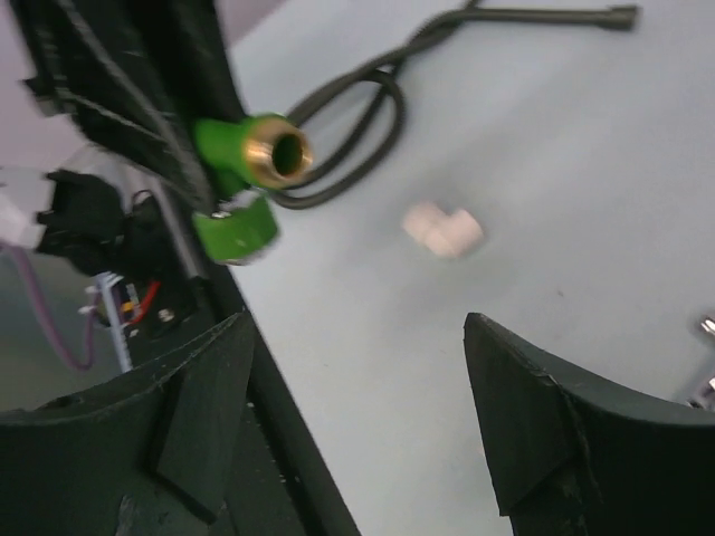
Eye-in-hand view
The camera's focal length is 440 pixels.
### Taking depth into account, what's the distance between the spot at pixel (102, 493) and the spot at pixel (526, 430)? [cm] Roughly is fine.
Roughly 8 cm in a straight line.

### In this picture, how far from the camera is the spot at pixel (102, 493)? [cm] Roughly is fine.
Somewhere near 6 cm.

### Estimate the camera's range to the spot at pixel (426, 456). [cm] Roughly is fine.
Somewhere near 35 cm.

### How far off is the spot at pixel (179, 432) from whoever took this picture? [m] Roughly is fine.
About 0.09 m from the camera.

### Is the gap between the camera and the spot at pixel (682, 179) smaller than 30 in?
Yes

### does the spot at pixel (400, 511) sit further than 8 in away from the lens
Yes

